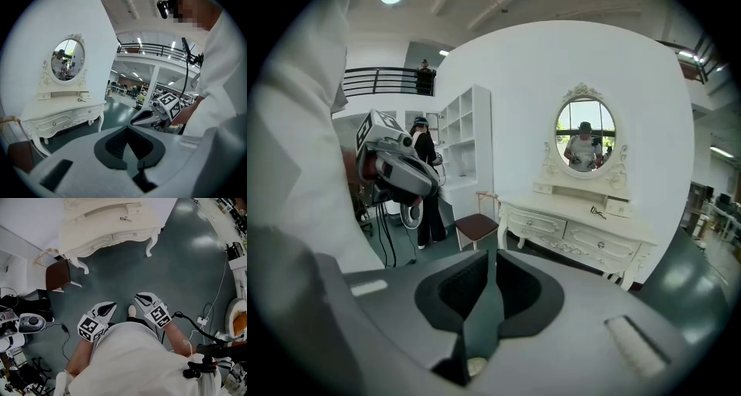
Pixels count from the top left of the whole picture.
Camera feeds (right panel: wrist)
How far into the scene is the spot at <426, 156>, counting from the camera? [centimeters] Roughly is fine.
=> 101 cm.
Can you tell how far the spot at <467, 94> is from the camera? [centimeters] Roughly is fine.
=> 116 cm.
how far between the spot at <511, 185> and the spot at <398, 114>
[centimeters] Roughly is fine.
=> 292 cm.
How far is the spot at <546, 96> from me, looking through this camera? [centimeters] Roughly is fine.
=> 80 cm.
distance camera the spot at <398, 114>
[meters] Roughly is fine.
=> 1.84 m.
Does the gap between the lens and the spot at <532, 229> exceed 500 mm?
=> Yes.
